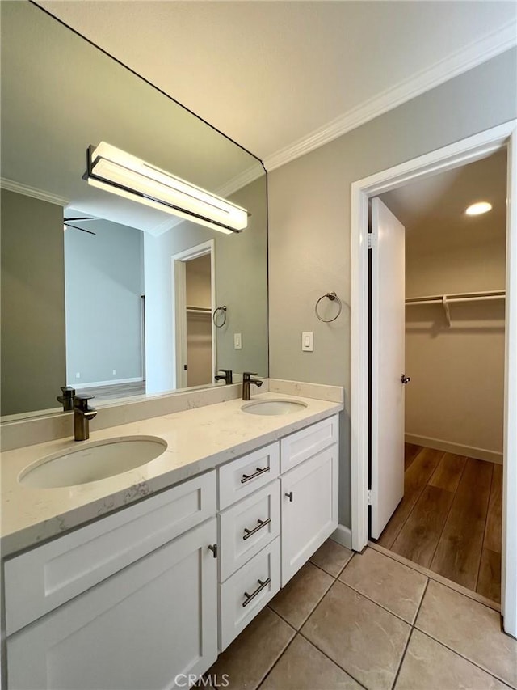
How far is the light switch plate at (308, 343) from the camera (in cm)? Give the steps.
Edge pixels: (307, 331), (307, 352)
True span ≈ 12.9 cm
Span in the image = 352 - 331 = 21 px
Focal length ≈ 270 px
Distance from the camera = focal length * true span / span in the image = 270 * 12.9 / 21 = 165.9 cm
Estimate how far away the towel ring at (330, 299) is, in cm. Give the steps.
Edge pixels: (328, 292), (328, 324)
True span ≈ 18.3 cm
Span in the image = 324 - 292 = 32 px
Distance from the camera = focal length * true span / span in the image = 270 * 18.3 / 32 = 154.4 cm
